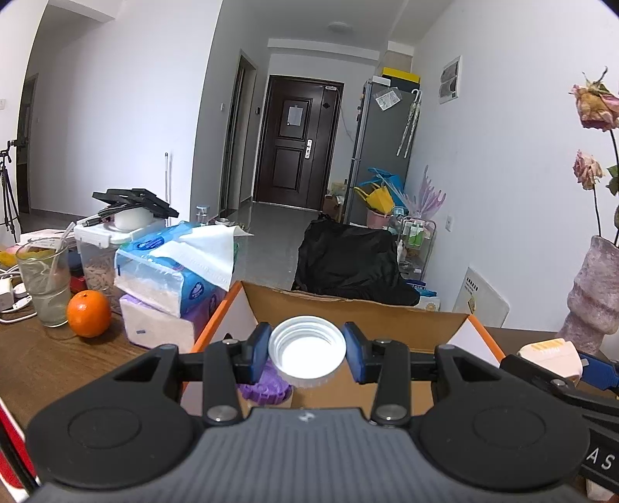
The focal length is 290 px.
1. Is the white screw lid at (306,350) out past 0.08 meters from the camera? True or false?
True.
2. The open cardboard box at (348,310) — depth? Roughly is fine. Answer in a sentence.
Seen from the camera, the open cardboard box at (348,310) lies at a depth of 0.4 meters.
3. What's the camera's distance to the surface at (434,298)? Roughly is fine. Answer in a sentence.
The camera's distance to the surface at (434,298) comes out to 1.6 meters.
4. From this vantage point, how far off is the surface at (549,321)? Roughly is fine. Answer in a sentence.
The camera is separated from the surface at (549,321) by 0.7 meters.
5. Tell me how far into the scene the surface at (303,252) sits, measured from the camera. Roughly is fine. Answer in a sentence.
The camera's distance to the surface at (303,252) comes out to 1.4 meters.
